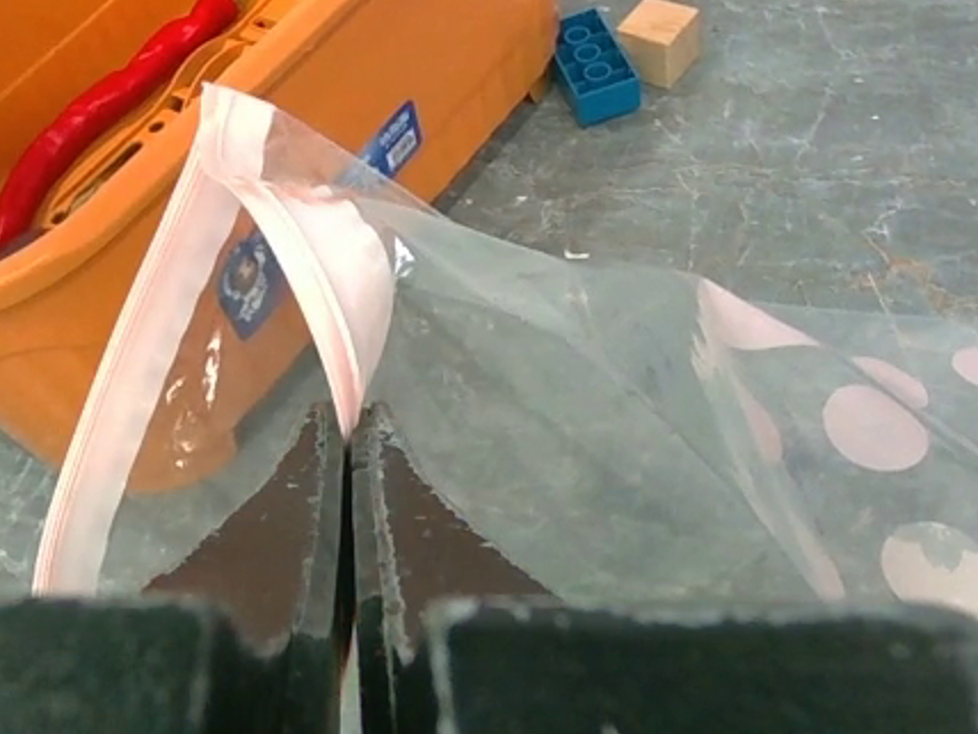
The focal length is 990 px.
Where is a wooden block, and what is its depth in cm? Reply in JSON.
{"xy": [656, 40], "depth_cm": 47.8}
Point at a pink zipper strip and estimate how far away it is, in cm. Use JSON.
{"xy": [300, 250], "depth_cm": 14.6}
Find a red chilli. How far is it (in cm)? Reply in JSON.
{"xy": [106, 101], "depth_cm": 55.2}
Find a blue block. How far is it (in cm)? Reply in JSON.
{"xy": [592, 67], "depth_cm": 48.8}
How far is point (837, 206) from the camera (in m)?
0.43
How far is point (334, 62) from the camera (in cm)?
35.2
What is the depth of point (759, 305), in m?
0.41
